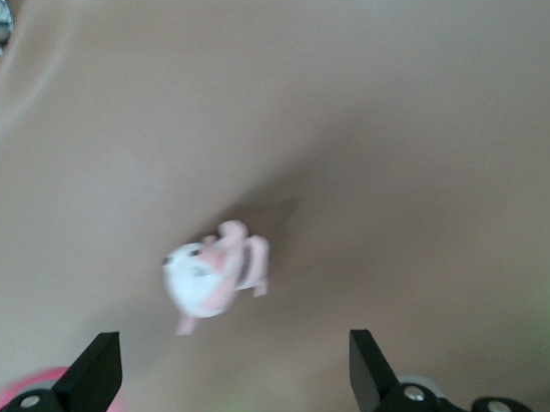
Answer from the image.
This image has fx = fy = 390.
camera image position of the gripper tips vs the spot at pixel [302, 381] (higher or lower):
Higher.
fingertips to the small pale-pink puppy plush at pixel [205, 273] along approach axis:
373 mm.
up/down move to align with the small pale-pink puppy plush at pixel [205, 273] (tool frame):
Down: 94 mm.
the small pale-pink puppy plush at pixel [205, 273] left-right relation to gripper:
Left.
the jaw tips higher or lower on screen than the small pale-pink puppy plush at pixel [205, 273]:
Lower.
